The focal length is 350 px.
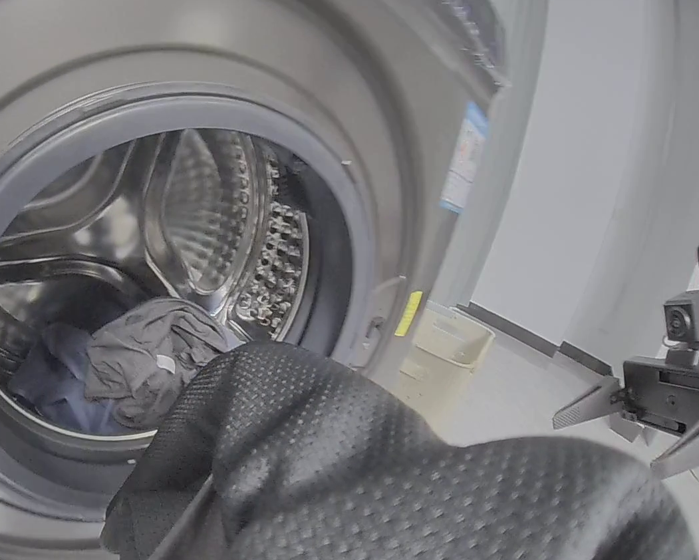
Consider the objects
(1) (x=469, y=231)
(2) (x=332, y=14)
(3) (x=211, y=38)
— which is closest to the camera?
(3) (x=211, y=38)

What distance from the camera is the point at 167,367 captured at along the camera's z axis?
36.3 centimetres

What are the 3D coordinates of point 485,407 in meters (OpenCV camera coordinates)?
(0.538, 0.479, 1.289)

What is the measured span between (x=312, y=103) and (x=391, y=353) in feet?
0.959

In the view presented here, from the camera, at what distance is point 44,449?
178mm

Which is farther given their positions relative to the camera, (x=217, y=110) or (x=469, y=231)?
(x=469, y=231)

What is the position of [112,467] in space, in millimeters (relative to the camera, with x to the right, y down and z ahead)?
(-193, 164, 225)

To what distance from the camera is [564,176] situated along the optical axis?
216.8 cm

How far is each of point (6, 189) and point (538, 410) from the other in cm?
174.3

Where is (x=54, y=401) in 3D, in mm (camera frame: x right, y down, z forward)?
(-302, 132, 264)

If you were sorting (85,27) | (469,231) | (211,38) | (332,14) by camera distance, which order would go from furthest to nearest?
1. (469,231)
2. (332,14)
3. (211,38)
4. (85,27)

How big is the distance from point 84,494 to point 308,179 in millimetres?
286

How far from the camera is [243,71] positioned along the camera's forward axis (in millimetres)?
156

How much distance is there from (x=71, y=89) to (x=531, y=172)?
8.692 ft

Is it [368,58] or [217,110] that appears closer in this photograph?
[217,110]

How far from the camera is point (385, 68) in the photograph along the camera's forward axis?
220 millimetres

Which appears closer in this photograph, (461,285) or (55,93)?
(55,93)

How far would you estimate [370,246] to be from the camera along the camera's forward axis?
294 millimetres

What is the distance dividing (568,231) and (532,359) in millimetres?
868

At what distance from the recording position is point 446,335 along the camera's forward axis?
101.7cm

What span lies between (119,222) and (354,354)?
1.056ft

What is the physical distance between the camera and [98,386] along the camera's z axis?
0.290 metres

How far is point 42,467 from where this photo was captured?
16.0 centimetres
